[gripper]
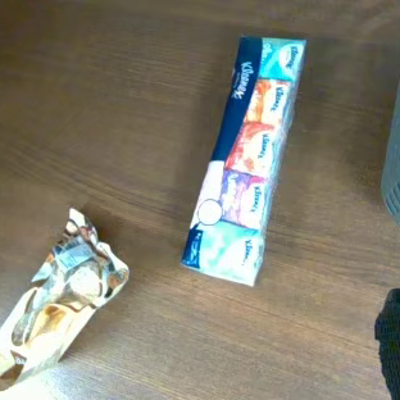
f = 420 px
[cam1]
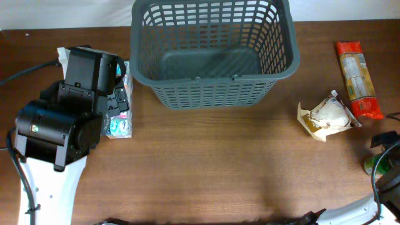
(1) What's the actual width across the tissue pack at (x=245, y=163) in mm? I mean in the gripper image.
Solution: 67 mm
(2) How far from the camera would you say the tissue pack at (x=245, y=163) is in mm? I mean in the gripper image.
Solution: 429 mm
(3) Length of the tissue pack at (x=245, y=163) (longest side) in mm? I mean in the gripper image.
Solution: 266 mm
